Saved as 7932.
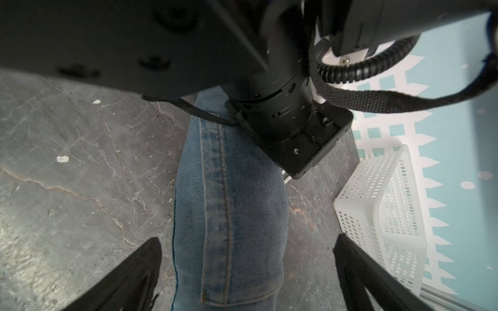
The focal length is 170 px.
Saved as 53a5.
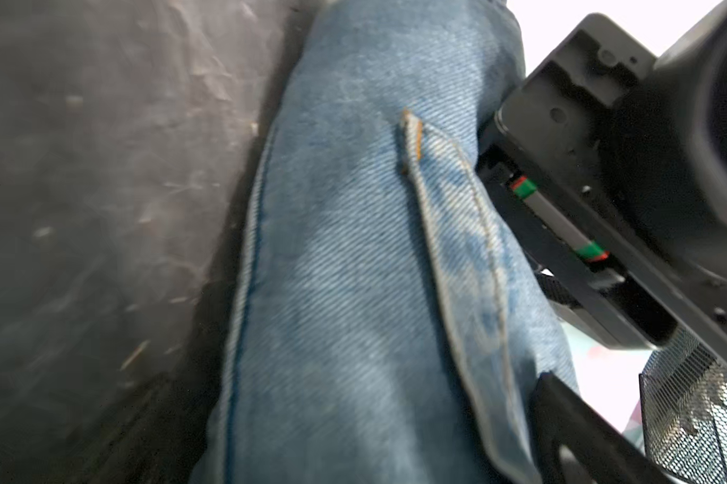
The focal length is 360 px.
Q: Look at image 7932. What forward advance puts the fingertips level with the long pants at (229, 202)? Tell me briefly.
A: Close to 5.2 cm.
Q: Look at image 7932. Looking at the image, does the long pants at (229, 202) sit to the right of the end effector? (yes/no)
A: No.
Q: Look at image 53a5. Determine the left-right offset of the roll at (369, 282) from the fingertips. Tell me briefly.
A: Probably 0.4 cm to the right.
